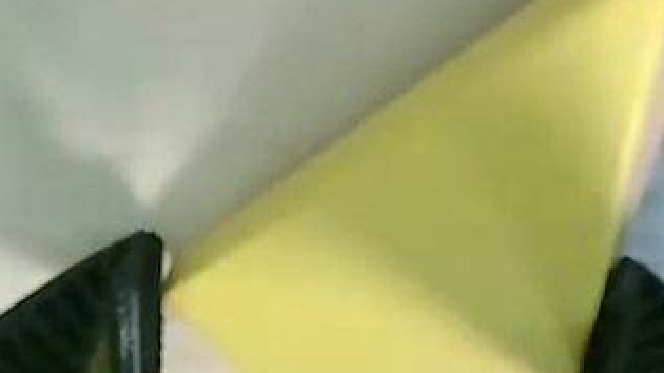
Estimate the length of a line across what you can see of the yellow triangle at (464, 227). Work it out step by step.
True span ≈ 3.7 cm
Edges: (285, 179), (610, 266)
Span in pixels = √((610 − 285)² + (266 − 179)²) = 336 px
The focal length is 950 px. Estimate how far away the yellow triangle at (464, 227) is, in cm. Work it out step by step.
Distance = focal length × true span ÷ span in pixels = 950 × 3.7 ÷ 336 = 10.5 cm
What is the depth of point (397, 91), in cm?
10.7
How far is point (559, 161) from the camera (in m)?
0.099
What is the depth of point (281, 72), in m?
0.106
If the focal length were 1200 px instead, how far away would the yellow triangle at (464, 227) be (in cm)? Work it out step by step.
Distance = focal length × true span ÷ span in pixels = 1200 × 3.7 ÷ 336 = 13.2 cm
